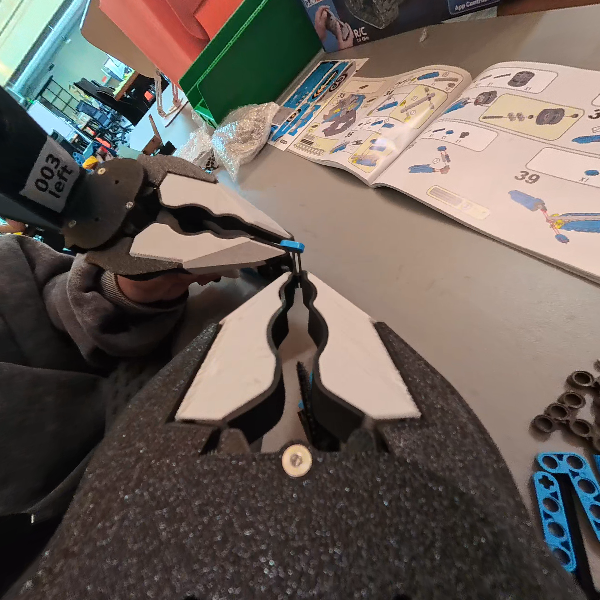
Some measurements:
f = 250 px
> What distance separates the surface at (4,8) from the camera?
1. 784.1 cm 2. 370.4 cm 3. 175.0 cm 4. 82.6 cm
2
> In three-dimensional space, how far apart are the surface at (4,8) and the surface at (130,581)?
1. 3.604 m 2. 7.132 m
2
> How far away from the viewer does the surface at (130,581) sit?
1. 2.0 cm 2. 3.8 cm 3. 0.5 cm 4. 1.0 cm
2
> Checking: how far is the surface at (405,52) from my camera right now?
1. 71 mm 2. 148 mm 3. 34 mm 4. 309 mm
4
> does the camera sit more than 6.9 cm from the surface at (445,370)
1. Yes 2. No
1
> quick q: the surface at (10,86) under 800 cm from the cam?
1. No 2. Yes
2
